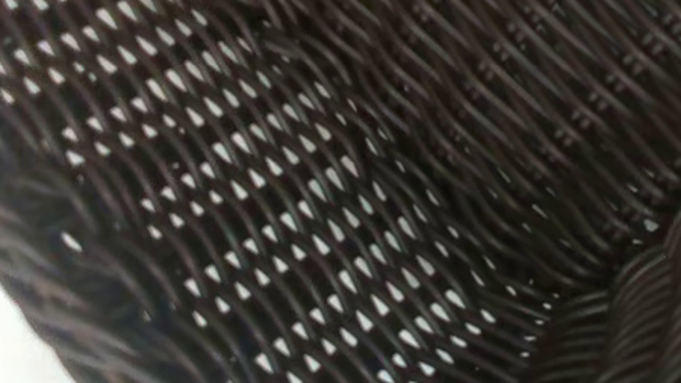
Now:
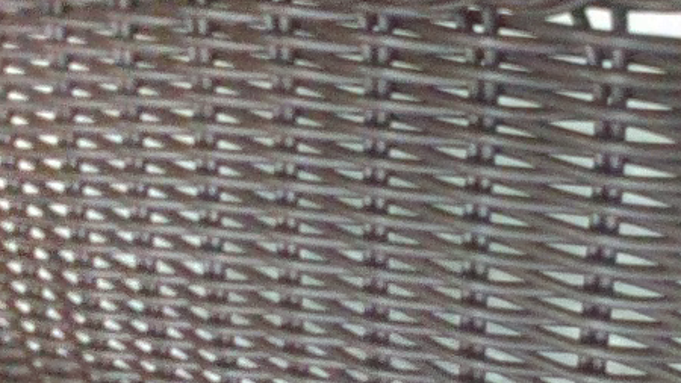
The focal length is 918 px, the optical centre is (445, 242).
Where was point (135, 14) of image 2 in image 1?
out of view
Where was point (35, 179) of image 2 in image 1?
out of view
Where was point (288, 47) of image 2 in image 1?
out of view
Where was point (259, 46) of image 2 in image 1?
out of view
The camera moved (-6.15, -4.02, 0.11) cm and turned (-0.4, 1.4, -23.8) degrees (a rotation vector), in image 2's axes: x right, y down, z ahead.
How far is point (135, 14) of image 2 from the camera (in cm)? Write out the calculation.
Same point in image 1: out of view, so can't triangulate
Estimated depth ≈ 21.2 cm
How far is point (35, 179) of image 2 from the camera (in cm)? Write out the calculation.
Same point in image 1: out of view, so can't triangulate
Estimated depth ≈ 23.3 cm
